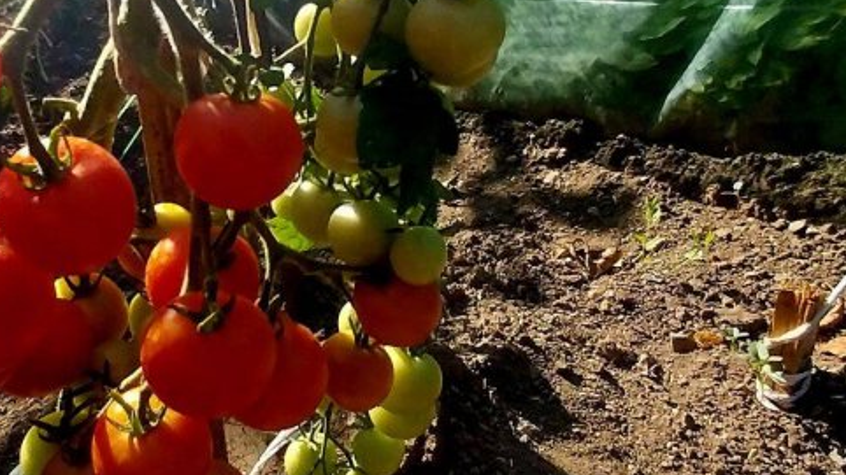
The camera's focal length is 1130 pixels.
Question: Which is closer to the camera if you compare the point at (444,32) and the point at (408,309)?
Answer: The point at (444,32), by the look of it.

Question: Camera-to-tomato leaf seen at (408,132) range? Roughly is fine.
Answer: 15 in.

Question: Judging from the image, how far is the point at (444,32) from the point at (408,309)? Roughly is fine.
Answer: Roughly 5 in.

